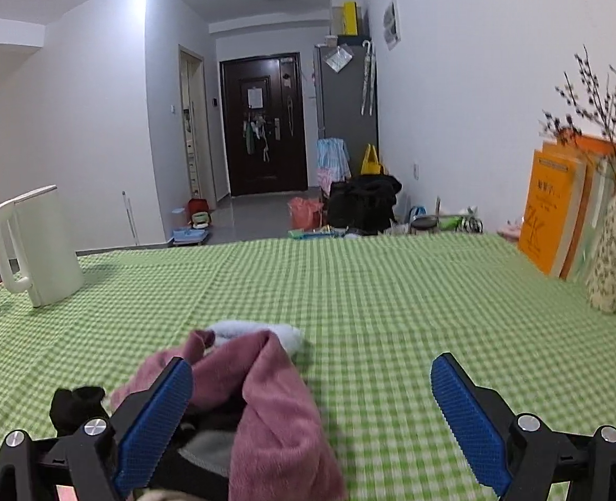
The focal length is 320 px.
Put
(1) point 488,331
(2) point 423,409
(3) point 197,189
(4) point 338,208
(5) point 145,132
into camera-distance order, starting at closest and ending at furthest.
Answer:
(2) point 423,409 → (1) point 488,331 → (4) point 338,208 → (5) point 145,132 → (3) point 197,189

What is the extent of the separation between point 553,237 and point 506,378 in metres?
0.327

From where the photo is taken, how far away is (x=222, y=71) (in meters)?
4.103

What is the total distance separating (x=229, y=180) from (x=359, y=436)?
4.775 m

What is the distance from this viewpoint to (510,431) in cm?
6.1

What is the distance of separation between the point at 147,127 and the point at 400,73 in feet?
6.650

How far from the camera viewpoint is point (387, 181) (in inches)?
70.74

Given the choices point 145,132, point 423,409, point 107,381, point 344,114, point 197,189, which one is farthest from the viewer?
point 197,189

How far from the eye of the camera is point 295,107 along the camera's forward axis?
430.5cm

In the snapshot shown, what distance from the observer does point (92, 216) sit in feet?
8.609

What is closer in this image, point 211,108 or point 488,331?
point 488,331

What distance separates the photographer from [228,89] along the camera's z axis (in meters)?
4.212

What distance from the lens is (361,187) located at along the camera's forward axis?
5.881 feet

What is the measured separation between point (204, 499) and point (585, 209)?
61.0 cm

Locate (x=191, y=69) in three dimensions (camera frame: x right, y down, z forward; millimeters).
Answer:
(-1431, -2254, 3375)

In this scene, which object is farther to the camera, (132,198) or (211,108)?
(211,108)

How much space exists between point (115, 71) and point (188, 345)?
9.896 ft

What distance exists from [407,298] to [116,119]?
9.523ft

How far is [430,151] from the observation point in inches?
58.89

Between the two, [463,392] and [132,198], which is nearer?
[463,392]

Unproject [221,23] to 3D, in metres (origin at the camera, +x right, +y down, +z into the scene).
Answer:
(-1.209, -3.180, 3.594)

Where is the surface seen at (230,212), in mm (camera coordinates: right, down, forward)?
(-938, -462, 3857)

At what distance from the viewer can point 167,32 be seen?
8.115 ft
